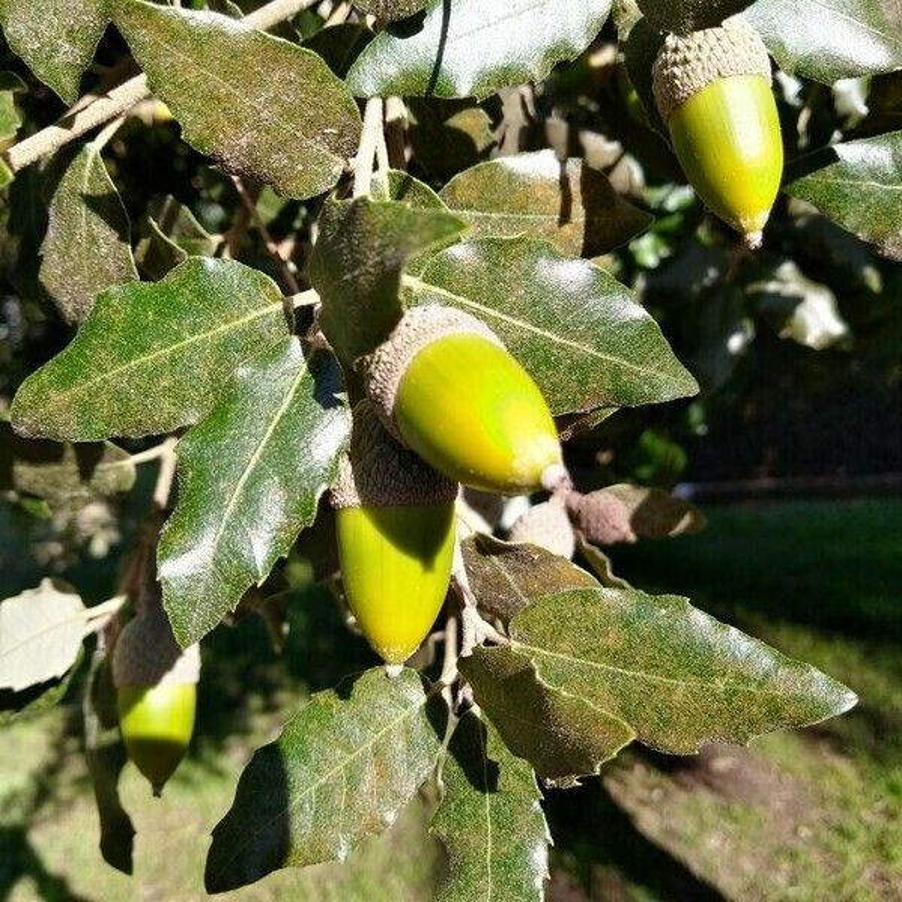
Distance of the point at (406, 391) from the lens? 7 inches
How far back from the lens is the acorn at (391, 538)? 8 inches
For this image, determine the depth of the acorn cap at (409, 348). 7 inches
In this picture, how far from the camera is the pale green leaf at (669, 669)? 9 inches
What's the distance from my viewpoint to the point at (672, 102)? 8 inches
